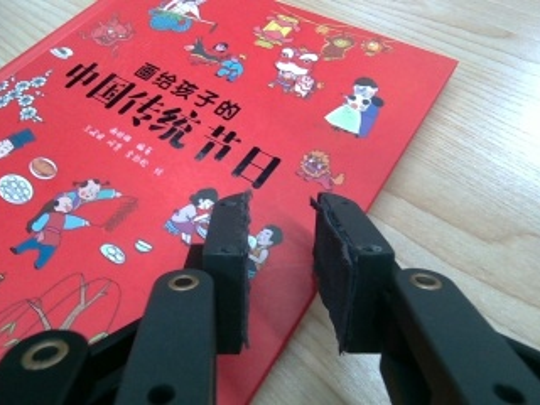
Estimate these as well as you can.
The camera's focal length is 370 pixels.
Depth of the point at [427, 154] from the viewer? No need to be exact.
The camera is 15 cm from the point at [427, 154].
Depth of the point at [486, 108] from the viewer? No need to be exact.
The camera is 16 cm from the point at [486, 108].
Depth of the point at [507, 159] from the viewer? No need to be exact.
The camera is 14 cm from the point at [507, 159].
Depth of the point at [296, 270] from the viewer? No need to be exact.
The camera is 10 cm from the point at [296, 270].
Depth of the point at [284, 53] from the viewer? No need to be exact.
The camera is 16 cm from the point at [284, 53].
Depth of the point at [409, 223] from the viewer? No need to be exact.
The camera is 13 cm from the point at [409, 223].
